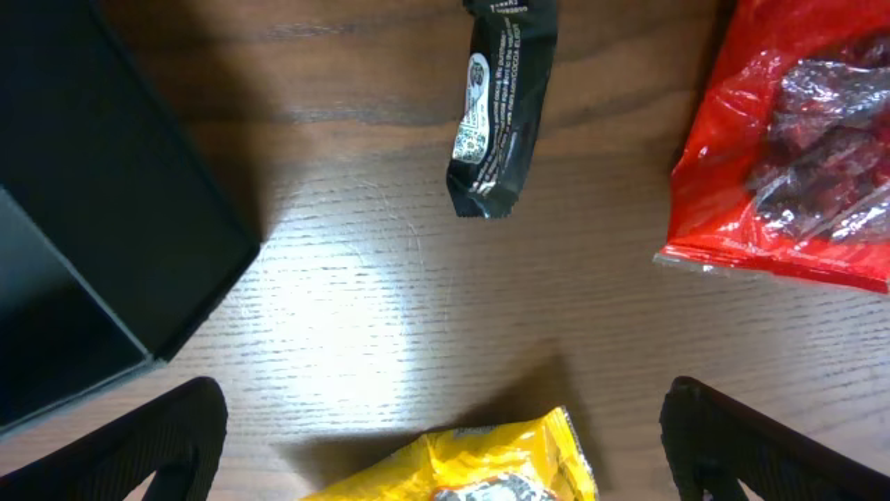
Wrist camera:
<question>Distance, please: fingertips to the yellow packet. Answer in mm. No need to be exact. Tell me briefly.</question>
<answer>The gap between the jaw tips and the yellow packet is about 132 mm.</answer>
